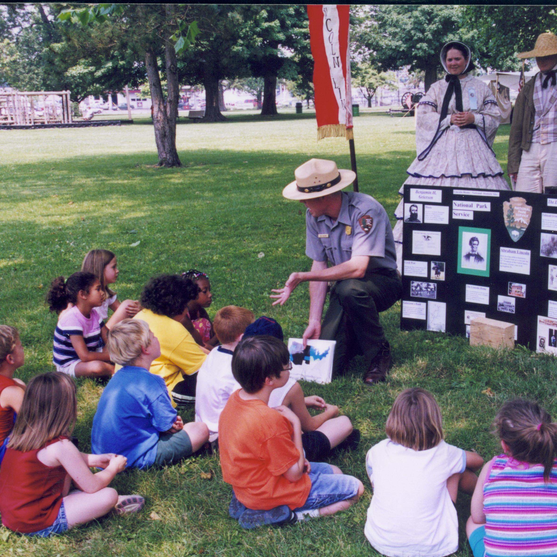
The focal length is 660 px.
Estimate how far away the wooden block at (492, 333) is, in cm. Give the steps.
Edge pixels: (470, 330), (514, 335)
Physical span ≈ 31.9 cm
Apparent span = √((514 - 470)² + (335 - 330)²) = 44 px
Distance = focal length × physical span / apparent span = 660 × 31.9 / 44 = 478.5 cm
